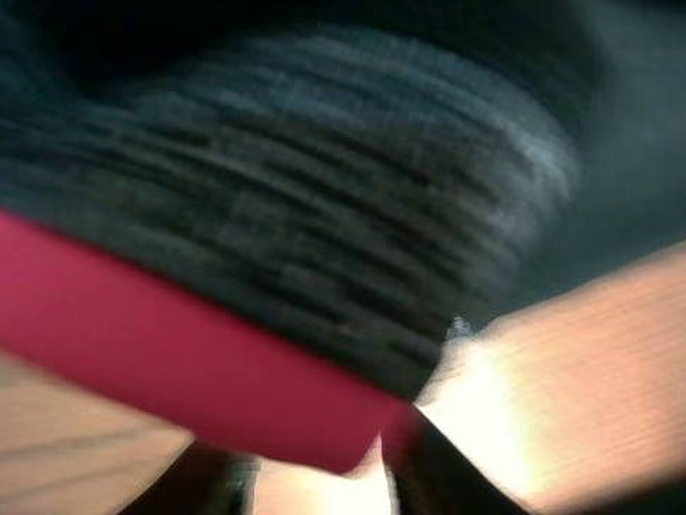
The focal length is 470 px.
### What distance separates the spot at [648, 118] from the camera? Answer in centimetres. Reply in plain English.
The spot at [648, 118] sits 11.6 centimetres from the camera.

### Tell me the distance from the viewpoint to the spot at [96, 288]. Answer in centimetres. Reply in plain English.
Looking through the camera, the spot at [96, 288] is about 6.5 centimetres away.

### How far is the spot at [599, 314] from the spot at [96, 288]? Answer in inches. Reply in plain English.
The estimated distance from the spot at [96, 288] to the spot at [599, 314] is 5.5 inches.

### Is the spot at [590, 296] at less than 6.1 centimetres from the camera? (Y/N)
N

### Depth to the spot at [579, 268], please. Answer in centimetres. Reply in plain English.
The spot at [579, 268] lies at roughly 13.3 centimetres from the camera.

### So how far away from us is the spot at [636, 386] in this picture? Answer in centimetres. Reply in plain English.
Looking through the camera, the spot at [636, 386] is about 16.8 centimetres away.

